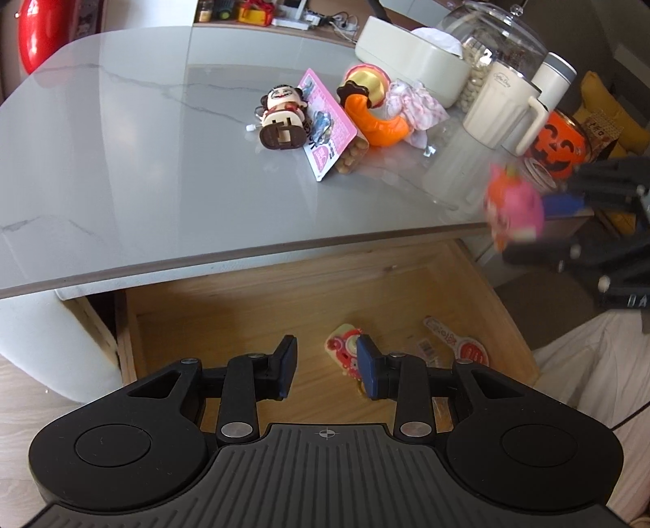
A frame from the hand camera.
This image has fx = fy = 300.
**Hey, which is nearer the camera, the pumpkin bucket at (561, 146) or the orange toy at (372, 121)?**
the orange toy

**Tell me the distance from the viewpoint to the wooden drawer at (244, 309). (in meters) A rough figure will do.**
0.29 m

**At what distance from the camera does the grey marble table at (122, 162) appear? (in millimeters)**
150 mm

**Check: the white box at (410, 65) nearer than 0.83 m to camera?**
yes

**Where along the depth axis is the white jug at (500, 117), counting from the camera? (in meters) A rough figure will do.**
0.36 m

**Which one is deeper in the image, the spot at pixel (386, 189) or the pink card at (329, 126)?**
the spot at pixel (386, 189)

